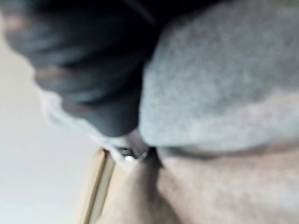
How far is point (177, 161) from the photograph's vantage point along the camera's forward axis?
0.072m

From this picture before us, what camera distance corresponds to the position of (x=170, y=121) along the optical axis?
65 mm

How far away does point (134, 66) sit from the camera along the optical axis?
61 mm

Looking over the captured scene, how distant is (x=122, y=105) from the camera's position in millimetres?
66

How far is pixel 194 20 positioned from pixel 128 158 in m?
0.079

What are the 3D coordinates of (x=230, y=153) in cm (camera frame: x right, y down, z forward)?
(3.6, 1.5, 6.0)

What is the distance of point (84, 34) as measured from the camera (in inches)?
1.95

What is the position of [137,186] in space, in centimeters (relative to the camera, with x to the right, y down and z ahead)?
(-0.5, 3.7, 7.4)

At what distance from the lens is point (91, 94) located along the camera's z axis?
0.060 m

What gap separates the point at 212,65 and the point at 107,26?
0.041 m

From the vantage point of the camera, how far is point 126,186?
3.07 inches

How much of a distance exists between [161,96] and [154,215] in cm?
5.2

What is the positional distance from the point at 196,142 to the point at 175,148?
0.49 inches

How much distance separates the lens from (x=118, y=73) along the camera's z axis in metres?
0.059

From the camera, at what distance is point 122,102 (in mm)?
65

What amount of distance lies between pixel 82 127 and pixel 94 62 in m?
0.036

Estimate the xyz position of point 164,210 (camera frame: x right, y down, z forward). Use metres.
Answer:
(0.008, 0.042, 0.063)

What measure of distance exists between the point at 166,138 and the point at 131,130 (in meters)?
0.020
